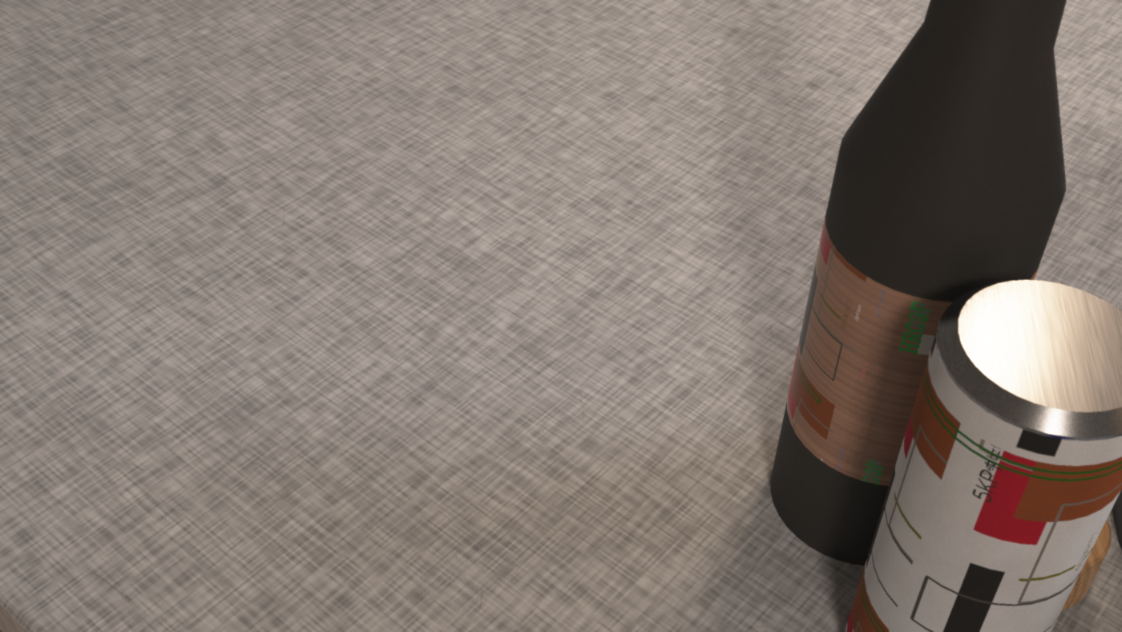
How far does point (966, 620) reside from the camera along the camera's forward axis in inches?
13.16

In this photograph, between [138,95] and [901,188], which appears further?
[138,95]

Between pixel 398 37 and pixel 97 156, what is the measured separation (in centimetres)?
16.5

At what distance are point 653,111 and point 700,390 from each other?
7.32 inches

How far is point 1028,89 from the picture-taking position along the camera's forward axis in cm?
31.2

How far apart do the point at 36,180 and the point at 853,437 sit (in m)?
0.373

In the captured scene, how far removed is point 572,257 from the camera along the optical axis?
53.0 cm

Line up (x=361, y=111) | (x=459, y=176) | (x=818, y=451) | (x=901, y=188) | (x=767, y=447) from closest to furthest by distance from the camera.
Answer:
1. (x=901, y=188)
2. (x=818, y=451)
3. (x=767, y=447)
4. (x=459, y=176)
5. (x=361, y=111)

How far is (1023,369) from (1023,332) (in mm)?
13

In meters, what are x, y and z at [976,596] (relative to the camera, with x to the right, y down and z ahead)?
(0.106, 0.071, 0.327)

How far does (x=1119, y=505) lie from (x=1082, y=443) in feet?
0.542

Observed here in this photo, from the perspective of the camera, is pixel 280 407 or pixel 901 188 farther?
pixel 280 407

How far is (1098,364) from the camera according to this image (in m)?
0.297

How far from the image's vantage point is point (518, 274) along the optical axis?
52.1 cm

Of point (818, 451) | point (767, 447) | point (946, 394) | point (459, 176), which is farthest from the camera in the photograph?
point (459, 176)

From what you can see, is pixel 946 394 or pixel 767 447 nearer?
pixel 946 394

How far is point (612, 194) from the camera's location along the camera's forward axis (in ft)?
1.845

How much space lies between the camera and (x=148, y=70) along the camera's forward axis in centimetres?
62.7

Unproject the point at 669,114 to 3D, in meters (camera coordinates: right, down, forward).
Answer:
(0.052, -0.096, 0.610)

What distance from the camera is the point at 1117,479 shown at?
30.1cm

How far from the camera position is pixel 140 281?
1.677ft

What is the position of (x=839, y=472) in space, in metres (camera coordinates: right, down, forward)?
(0.086, 0.048, 0.395)

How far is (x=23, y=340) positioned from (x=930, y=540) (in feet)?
1.115
